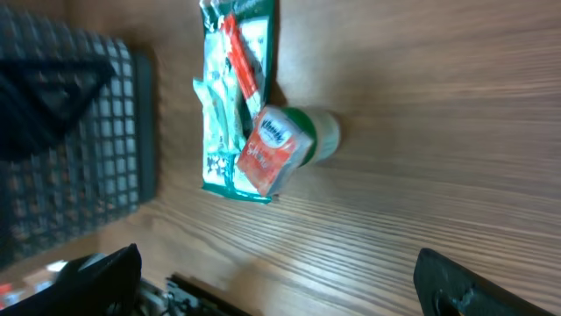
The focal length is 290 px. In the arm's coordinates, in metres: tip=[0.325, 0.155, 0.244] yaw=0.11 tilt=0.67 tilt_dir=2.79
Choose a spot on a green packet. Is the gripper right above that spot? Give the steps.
Green packet: pixel (226, 117)
Spot straight below the gripper: (417, 162)
Offset right in the image ≈ -0.245 m
Offset up in the image ≈ 0.046 m
Image right, in the arm's axes = (cos(yaw), sin(yaw)) = (cos(0.11), sin(0.11)) = (0.994, 0.110)
Image up, in the arm's axes = (-sin(yaw), cos(yaw)) = (-0.110, 0.994)
Move = offset right * image right + offset up * image up = -0.245 * (0.994, 0.110) + 0.046 * (-0.110, 0.994) = (-0.249, 0.019) m
Goal = tip + move = (0.325, 0.155) + (-0.249, 0.019) = (0.076, 0.174) m
Length of the move = sqrt((-0.249)^2 + 0.019^2) = 0.250 m
Lined up (within 0.02 m)? 0.250 >= 0.02, so no
